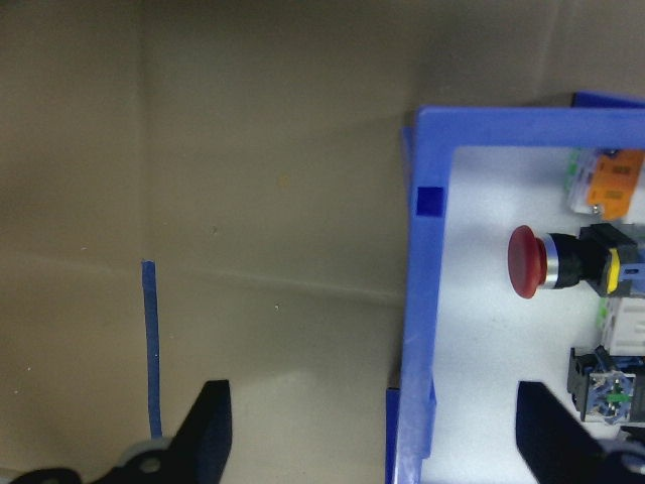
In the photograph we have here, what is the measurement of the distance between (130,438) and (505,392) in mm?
292

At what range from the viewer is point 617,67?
251 mm

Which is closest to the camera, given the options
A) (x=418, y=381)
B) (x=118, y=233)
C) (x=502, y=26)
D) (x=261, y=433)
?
(x=418, y=381)

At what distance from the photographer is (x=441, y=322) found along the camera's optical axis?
294mm

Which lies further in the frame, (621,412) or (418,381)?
(621,412)

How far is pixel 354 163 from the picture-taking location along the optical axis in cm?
28.5

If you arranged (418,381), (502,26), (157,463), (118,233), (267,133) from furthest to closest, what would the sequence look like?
(118,233) → (267,133) → (502,26) → (418,381) → (157,463)

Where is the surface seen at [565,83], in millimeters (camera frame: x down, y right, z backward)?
(-88, 132, -257)

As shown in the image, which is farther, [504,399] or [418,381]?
[504,399]

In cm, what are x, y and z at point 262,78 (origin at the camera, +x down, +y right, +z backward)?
(-9.6, -3.8, -27.4)

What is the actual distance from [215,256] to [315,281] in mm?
70

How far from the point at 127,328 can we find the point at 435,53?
279 mm

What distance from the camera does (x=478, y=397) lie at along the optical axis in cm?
31.3

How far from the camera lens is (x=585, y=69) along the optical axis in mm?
253

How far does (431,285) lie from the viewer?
6.74 inches

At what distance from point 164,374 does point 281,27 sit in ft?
0.844

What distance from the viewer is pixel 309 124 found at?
0.918 ft

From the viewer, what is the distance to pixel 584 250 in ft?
0.755

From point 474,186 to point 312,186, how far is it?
0.097 m

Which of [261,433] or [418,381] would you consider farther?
[261,433]

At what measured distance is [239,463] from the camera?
0.375 metres

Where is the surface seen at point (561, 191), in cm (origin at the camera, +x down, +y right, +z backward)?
(-2.9, 13.3, -26.4)

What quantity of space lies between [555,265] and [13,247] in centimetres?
34.9
